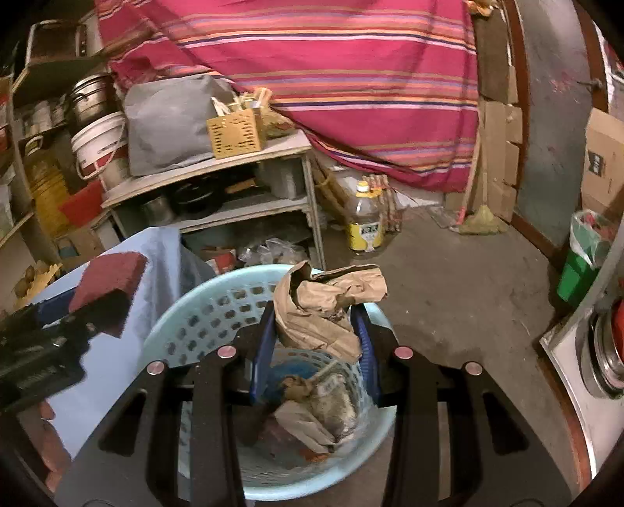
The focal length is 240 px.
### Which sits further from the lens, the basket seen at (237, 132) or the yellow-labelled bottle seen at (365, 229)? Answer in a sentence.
Of the yellow-labelled bottle seen at (365, 229) and the basket seen at (237, 132), the one with the larger depth is the yellow-labelled bottle.

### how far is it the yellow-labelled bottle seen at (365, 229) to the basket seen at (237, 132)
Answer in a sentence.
The yellow-labelled bottle seen at (365, 229) and the basket seen at (237, 132) sit about 624 mm from each other.

